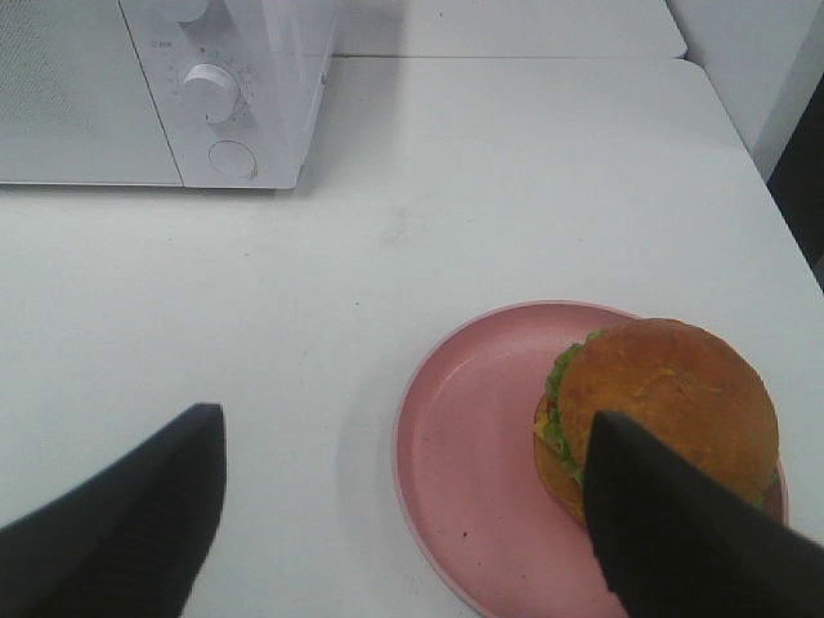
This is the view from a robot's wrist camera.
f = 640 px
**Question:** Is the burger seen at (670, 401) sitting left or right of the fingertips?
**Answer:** right

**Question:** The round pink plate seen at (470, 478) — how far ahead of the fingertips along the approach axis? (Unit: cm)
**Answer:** 19.8 cm

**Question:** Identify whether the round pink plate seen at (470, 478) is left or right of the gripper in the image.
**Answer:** right

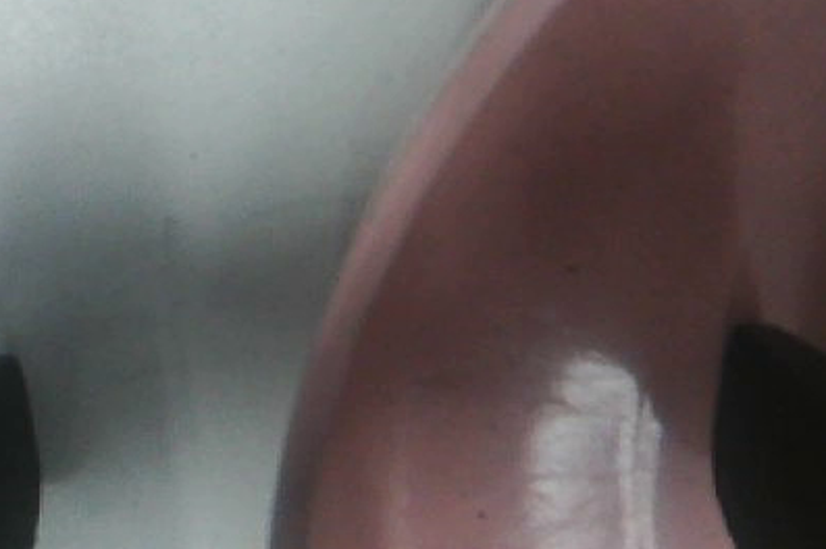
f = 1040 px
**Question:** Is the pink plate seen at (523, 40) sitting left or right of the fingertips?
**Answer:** right

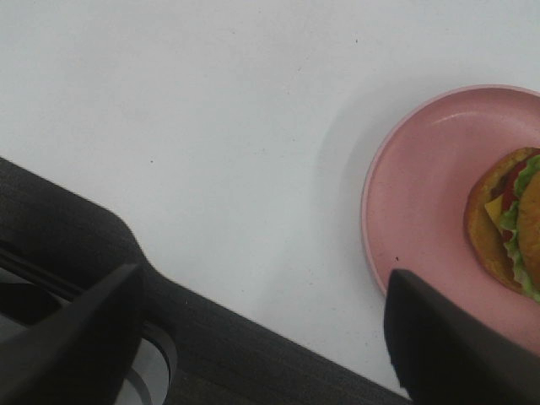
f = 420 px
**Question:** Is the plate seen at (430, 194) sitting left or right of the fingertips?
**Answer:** right

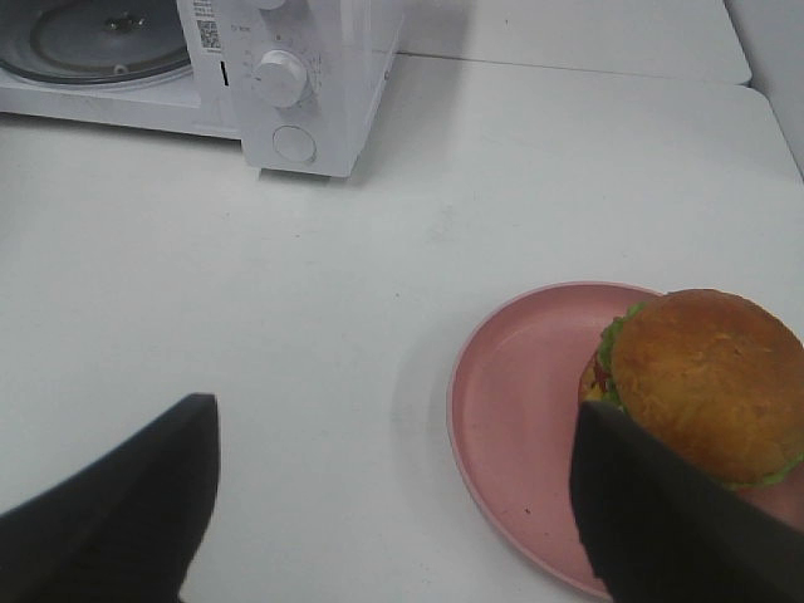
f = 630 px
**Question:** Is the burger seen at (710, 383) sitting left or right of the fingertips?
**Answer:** right

